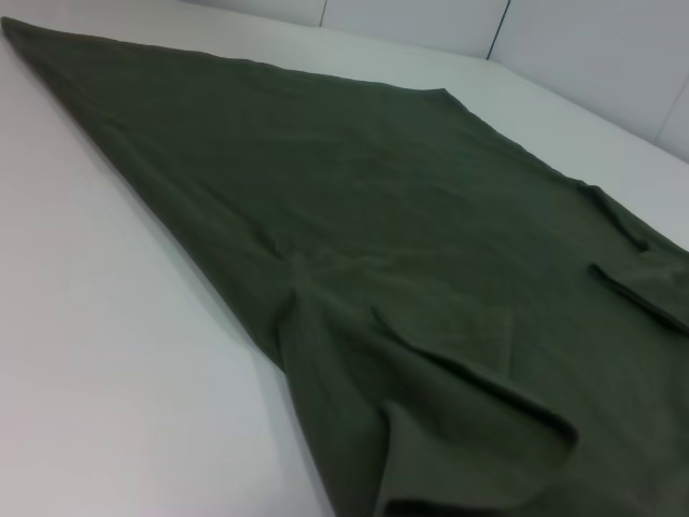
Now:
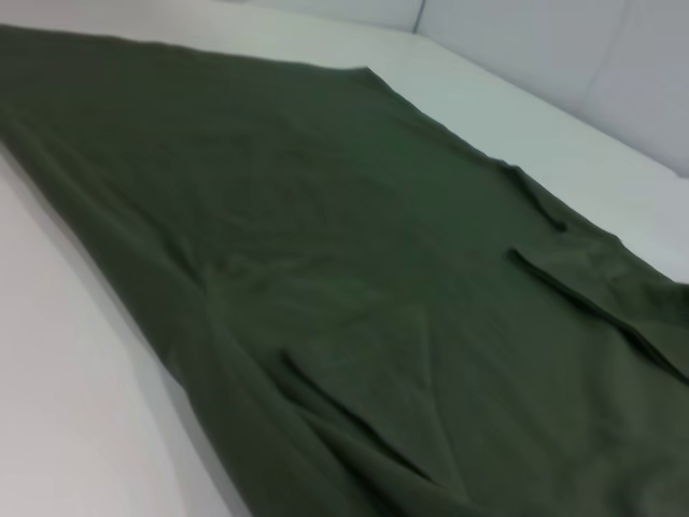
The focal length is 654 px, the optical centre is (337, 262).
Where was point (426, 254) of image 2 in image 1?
[505, 262]
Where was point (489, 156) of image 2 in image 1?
[567, 176]
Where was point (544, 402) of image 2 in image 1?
[628, 408]
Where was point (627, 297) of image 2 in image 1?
out of view
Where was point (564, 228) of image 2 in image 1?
[646, 248]
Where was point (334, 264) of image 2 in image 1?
[414, 263]
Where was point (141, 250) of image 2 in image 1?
[234, 237]
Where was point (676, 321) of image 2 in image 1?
out of view
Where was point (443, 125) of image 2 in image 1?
[519, 145]
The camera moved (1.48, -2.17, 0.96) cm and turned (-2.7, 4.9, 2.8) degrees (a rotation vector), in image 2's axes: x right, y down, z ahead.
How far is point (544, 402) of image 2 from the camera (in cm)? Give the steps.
In image 1: (628, 408)
Lens distortion: small
Without the rotation = (628, 408) rotated by (2.7, -4.9, -2.8) degrees = (567, 359)
Disparity in y = 359 - 402 = -43 px
Pixels from centre = 359 - 262 = 97 px
Depth = (focal length · move down - pixels from centre · move ahead) / disparity = (654 · (-2.17) - 97 · 0.96) / (-43) = (-1419.18 - 93.12) / (-43) = -1512.3 / (-43) = 35.2 cm
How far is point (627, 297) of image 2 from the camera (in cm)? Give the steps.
In image 1: out of view, so can't triangulate
Depth by eye ≈ 47.7 cm
